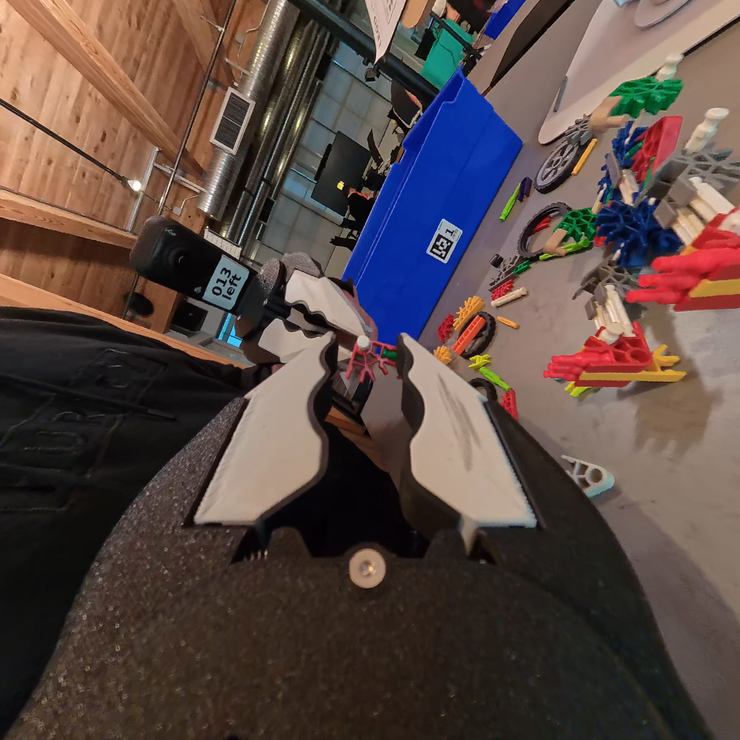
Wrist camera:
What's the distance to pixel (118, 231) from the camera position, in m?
3.375 m
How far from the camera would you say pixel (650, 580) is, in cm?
11.7 cm
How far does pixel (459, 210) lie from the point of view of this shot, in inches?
13.9 in
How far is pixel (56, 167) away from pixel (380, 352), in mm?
4146 mm
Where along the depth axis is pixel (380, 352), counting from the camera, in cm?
15.8 cm
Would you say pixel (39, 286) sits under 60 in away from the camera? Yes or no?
No
